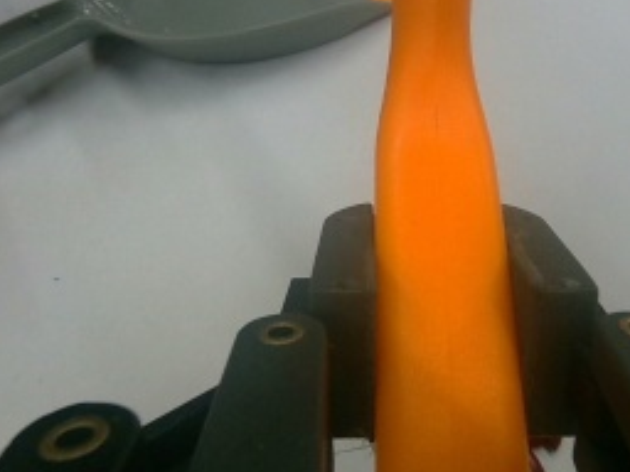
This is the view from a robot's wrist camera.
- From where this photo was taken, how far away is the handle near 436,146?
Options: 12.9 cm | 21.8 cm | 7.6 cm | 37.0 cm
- 7.6 cm
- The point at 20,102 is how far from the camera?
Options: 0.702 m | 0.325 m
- 0.325 m
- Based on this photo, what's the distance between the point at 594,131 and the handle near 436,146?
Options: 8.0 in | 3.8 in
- 8.0 in
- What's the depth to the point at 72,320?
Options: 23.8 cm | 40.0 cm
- 23.8 cm
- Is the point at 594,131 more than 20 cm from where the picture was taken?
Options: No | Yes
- Yes
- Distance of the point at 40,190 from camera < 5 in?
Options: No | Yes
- No
